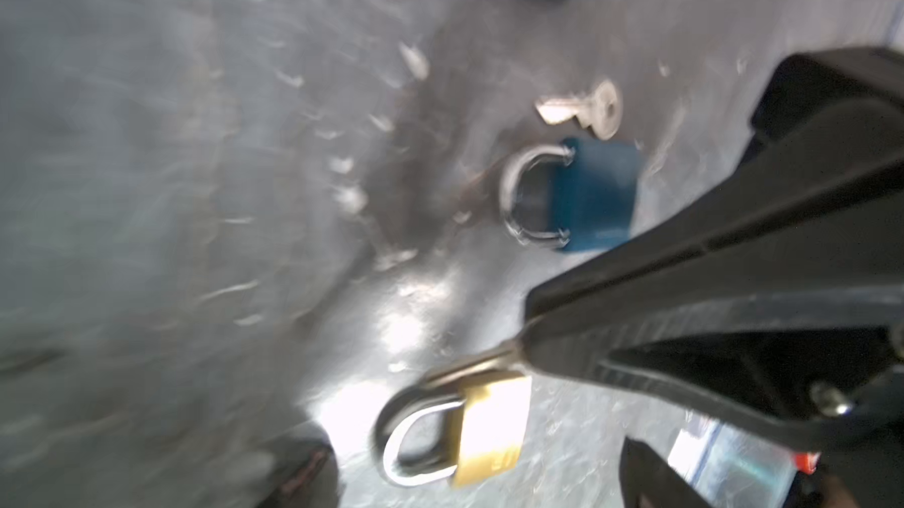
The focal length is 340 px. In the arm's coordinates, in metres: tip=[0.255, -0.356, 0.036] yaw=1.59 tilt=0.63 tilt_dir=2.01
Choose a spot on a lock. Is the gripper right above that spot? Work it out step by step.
Lock: at (484, 403)
Spot straight below the gripper: (436, 415)
Gap right in the image: about 0.014 m
Gap up in the image: about 0.005 m
Image right, in the arm's axes = (cos(yaw), sin(yaw)) = (cos(1.59), sin(1.59)) = (-0.019, 1.000)
Image up, in the arm's axes = (-sin(yaw), cos(yaw)) = (-1.000, -0.019)
Move = gap right * image right + gap up * image up = 0.014 * (-0.019, 1.000) + 0.005 * (-1.000, -0.019) = (-0.005, 0.014) m
Target = tip + move = (0.255, -0.356) + (-0.005, 0.014) = (0.250, -0.342) m
Length of the move = sqrt((-0.005)^2 + 0.014^2) = 0.015 m
Lined up (within 0.02 m)? 0.015 < 0.02, so yes
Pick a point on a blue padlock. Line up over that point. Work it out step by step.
Blue padlock: at (598, 168)
Spot straight below the gripper: (436, 415)
Gap right in the image: about 0.055 m
Gap up in the image: about 0.077 m
Image right, in the arm's axes = (cos(yaw), sin(yaw)) = (cos(1.59), sin(1.59)) = (-0.019, 1.000)
Image up, in the arm's axes = (-sin(yaw), cos(yaw)) = (-1.000, -0.019)
Move = gap right * image right + gap up * image up = 0.055 * (-0.019, 1.000) + 0.077 * (-1.000, -0.019) = (-0.078, 0.054) m
Target = tip + move = (0.255, -0.356) + (-0.078, 0.054) = (0.177, -0.302) m
Length of the move = sqrt((-0.078)^2 + 0.054^2) = 0.095 m
Lined up before moving (within 0.02 m)? 0.095 >= 0.02, so no
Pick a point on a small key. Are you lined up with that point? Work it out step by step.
Small key: at (598, 107)
Spot straight below the gripper: (436, 415)
Gap right in the image: about 0.069 m
Gap up in the image: about 0.099 m
Image right, in the arm's axes = (cos(yaw), sin(yaw)) = (cos(1.59), sin(1.59)) = (-0.019, 1.000)
Image up, in the arm's axes = (-sin(yaw), cos(yaw)) = (-1.000, -0.019)
Move = gap right * image right + gap up * image up = 0.069 * (-0.019, 1.000) + 0.099 * (-1.000, -0.019) = (-0.100, 0.067) m
Target = tip + move = (0.255, -0.356) + (-0.100, 0.067) = (0.155, -0.289) m
Length of the move = sqrt((-0.100)^2 + 0.067^2) = 0.120 m
Lined up (within 0.02 m)? 0.120 >= 0.02, so no
